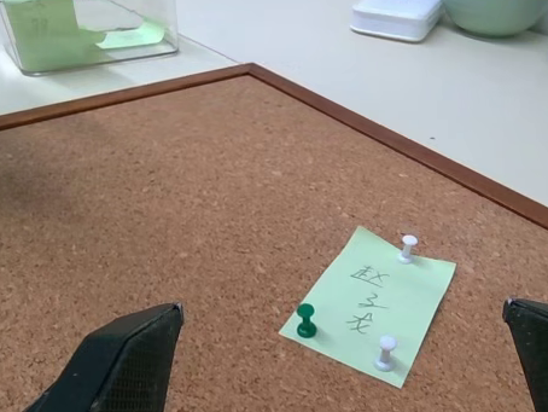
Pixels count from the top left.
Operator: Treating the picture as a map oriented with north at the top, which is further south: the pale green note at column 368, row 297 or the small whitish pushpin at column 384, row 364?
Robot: the small whitish pushpin
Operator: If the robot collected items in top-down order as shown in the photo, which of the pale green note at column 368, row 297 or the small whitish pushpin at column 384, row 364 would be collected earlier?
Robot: the pale green note
